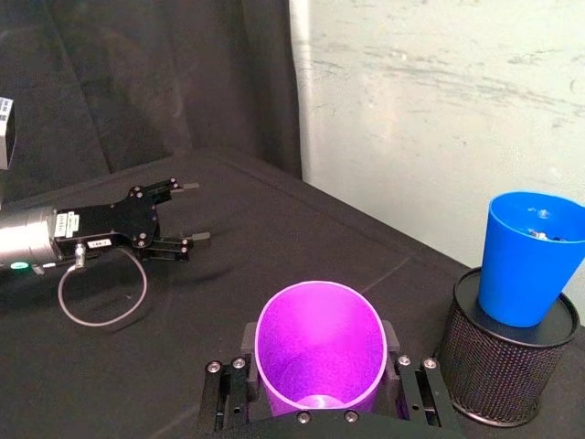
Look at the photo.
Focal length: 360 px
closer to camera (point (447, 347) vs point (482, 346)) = point (482, 346)
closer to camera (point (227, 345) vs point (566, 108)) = point (227, 345)
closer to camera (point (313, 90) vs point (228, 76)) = point (228, 76)
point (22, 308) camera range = 43.1cm
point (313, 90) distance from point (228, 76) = 25.4cm
